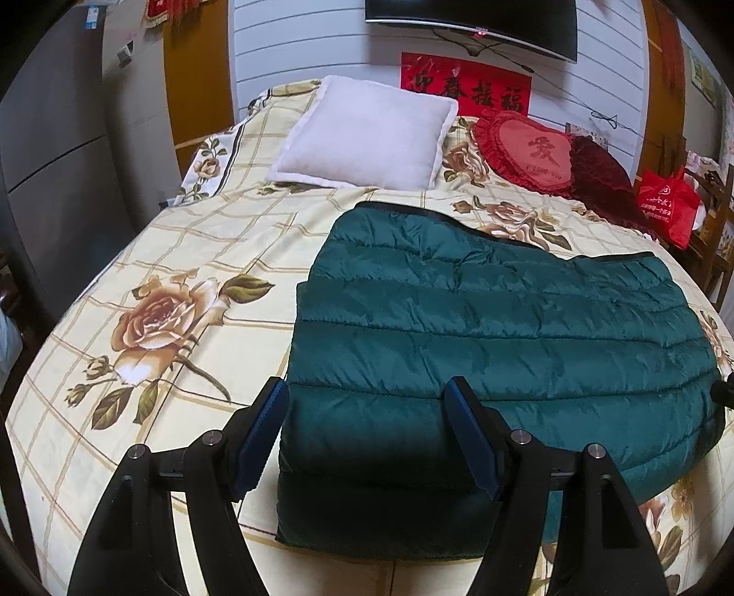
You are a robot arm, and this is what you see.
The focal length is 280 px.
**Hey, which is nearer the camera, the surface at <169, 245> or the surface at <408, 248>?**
the surface at <408, 248>

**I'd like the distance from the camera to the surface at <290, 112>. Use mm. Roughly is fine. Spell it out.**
six hundred thirty-eight millimetres

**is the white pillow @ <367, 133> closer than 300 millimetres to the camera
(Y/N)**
N

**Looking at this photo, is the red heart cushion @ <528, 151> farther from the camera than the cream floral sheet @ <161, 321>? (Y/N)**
Y

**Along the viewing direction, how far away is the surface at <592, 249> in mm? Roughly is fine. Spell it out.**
four hundred fourteen millimetres

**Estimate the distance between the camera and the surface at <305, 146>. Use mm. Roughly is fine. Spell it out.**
five hundred seventy-three millimetres

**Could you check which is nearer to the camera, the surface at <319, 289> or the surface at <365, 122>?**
the surface at <319, 289>

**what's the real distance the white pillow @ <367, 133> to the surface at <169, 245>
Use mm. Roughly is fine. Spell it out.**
four hundred eighty-five millimetres

